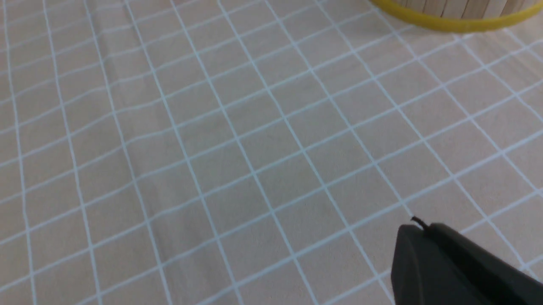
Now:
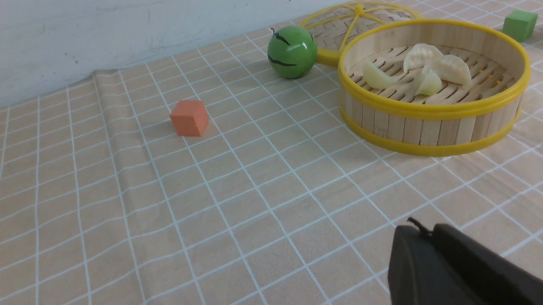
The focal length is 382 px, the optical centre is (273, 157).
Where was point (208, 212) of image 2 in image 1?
[199, 87]
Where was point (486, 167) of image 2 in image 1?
[511, 49]
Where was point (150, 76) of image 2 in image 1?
out of view
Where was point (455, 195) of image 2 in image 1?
[472, 80]
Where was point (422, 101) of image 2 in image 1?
out of view
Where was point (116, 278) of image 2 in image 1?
[104, 154]
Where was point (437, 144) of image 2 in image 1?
[461, 17]
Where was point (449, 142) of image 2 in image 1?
[476, 15]
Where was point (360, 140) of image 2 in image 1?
[374, 9]
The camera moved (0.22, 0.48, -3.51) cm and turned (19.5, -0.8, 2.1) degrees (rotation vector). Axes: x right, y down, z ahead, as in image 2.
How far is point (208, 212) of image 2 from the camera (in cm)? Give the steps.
Same point in image 1: (199, 87)
Lens distortion: small
With the camera's turn undone = (199, 87) rotated by (-19.5, 0.8, -2.1) degrees = (205, 221)
Disparity in y = 221 - 212 = 9 px, too small to triangulate
Depth ~ 42.3 cm
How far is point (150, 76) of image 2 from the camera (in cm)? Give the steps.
Same point in image 1: out of view, so can't triangulate
Depth ~ 67.9 cm
